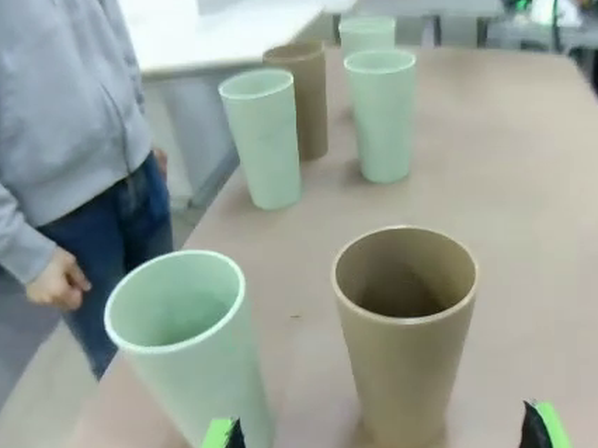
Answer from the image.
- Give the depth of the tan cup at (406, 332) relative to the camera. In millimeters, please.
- Somewhere near 261 mm.
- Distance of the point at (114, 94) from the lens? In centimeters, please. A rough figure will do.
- The camera is 76 cm from the point at (114, 94).
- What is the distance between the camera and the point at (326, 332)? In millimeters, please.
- 476 mm from the camera.
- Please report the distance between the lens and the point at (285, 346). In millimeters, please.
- The depth is 468 mm.
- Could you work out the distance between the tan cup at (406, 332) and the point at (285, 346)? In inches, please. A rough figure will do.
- Best guess: 9 in.
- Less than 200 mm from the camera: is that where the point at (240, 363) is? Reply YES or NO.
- NO
